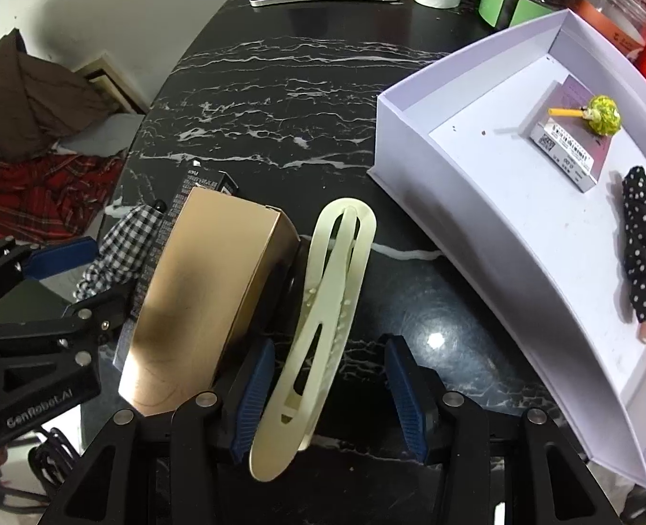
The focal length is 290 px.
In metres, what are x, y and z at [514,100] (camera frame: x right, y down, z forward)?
(0.122, -0.105, 0.137)

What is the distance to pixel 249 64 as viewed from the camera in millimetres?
174

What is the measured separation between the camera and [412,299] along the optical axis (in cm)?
12.7

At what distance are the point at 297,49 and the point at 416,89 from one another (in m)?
0.129

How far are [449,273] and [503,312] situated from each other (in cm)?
3.2

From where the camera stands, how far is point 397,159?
0.108 meters

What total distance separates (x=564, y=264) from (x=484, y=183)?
0.062 m

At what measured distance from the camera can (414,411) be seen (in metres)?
0.075

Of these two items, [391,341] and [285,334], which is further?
[285,334]

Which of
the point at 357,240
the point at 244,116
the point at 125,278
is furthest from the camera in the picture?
the point at 244,116

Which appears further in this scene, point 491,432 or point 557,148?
point 557,148

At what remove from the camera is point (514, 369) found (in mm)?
113

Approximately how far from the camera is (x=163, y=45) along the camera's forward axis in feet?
1.337

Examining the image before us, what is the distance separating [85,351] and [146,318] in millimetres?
31

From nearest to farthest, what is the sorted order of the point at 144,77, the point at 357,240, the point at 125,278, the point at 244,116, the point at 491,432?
the point at 491,432
the point at 357,240
the point at 125,278
the point at 244,116
the point at 144,77

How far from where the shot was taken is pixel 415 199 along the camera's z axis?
11.9cm

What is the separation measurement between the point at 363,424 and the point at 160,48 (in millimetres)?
694

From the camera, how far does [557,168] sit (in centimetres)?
12.5

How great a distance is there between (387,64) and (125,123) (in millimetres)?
684

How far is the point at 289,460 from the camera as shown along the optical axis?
91 millimetres

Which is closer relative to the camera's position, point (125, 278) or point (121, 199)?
point (125, 278)

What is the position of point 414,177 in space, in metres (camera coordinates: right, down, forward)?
(0.035, -0.033, 0.106)

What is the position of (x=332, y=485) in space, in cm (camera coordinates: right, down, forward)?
(0.4, 10.8, 11.3)
